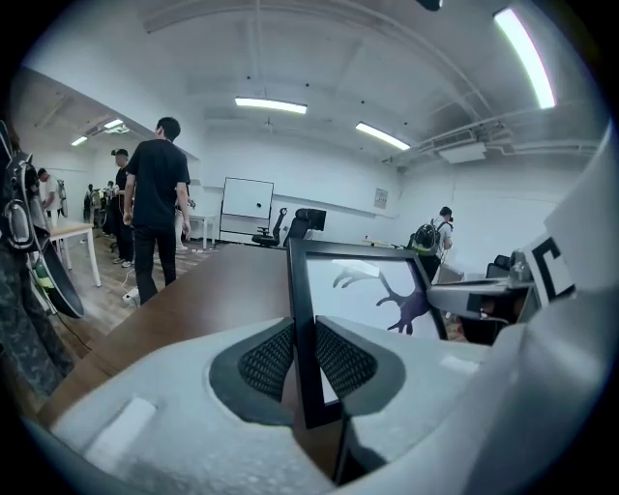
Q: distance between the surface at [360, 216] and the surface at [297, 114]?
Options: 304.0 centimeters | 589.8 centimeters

304.0 centimeters

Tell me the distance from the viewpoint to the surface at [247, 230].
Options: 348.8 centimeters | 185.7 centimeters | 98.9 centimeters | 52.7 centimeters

348.8 centimeters

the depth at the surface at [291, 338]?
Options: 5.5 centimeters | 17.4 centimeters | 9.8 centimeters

9.8 centimeters

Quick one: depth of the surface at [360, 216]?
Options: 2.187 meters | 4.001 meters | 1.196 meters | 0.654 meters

4.001 meters

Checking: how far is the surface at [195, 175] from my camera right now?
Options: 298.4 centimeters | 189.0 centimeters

298.4 centimeters

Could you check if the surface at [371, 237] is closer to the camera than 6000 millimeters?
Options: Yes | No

Yes

